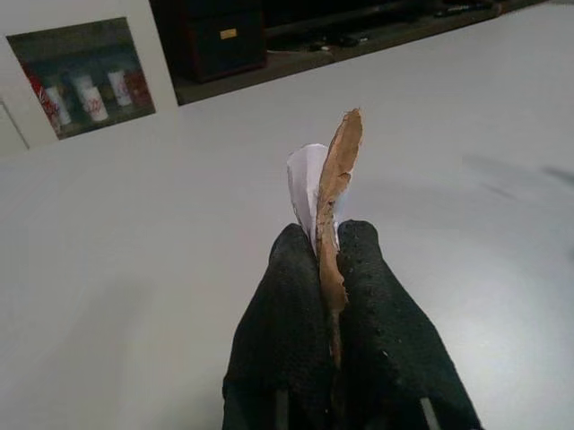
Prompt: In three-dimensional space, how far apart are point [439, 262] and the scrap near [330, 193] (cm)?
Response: 17.5

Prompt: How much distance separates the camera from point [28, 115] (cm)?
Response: 82.6

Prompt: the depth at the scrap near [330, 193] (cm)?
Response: 8.8

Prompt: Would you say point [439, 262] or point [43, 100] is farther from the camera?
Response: point [43, 100]

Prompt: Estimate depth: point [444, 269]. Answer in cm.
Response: 23.0

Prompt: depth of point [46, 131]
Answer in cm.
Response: 85.4

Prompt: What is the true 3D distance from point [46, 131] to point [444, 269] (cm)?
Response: 94.8

